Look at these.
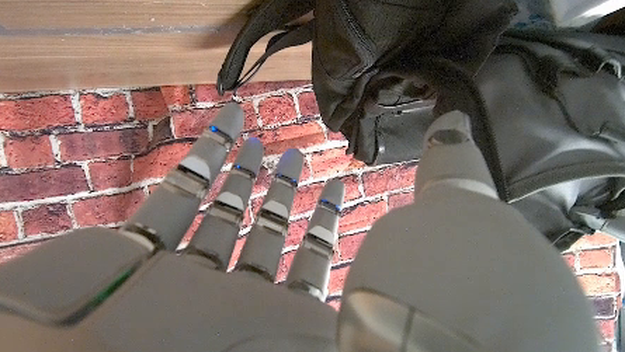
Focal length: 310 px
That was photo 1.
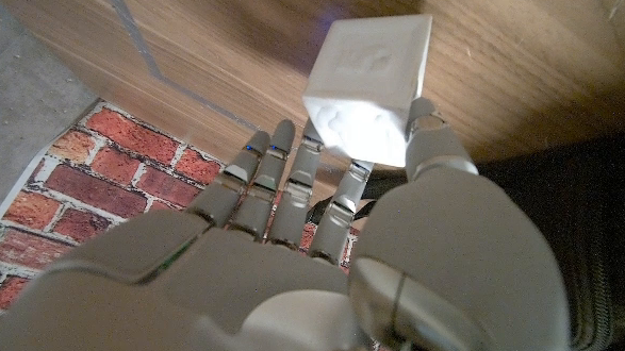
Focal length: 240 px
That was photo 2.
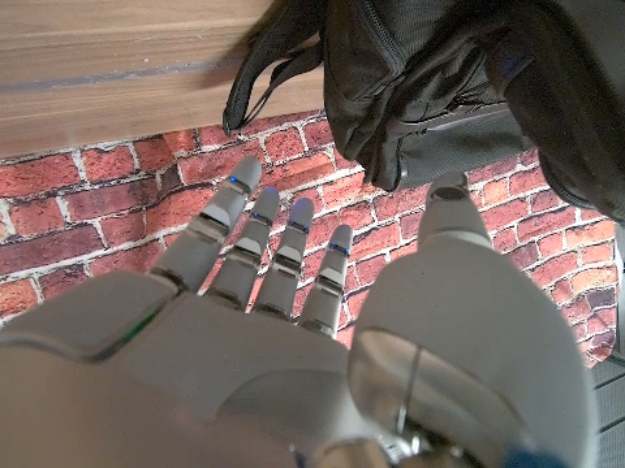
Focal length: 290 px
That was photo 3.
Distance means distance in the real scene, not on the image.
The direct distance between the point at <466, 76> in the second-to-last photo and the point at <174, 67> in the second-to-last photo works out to 30.0 cm.
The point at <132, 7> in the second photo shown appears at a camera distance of 22.6 cm.
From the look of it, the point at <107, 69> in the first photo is 53.5 cm from the camera.
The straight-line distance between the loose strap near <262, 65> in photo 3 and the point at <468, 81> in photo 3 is 24.4 cm.
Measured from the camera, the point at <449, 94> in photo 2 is 16.6 cm away.
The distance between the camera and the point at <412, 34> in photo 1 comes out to 23.0 cm.
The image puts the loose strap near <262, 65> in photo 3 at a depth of 36.1 cm.
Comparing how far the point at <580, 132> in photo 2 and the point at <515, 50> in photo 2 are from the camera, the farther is the point at <580, 132> in photo 2.
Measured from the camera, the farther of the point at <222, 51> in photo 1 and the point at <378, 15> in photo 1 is the point at <222, 51> in photo 1.
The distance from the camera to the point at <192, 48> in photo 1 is 49.7 cm.
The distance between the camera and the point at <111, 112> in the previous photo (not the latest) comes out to 52.5 cm.
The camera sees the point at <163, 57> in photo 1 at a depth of 51.5 cm.
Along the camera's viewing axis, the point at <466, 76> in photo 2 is 15.1 cm out.
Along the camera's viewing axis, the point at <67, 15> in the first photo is 36.6 cm out.
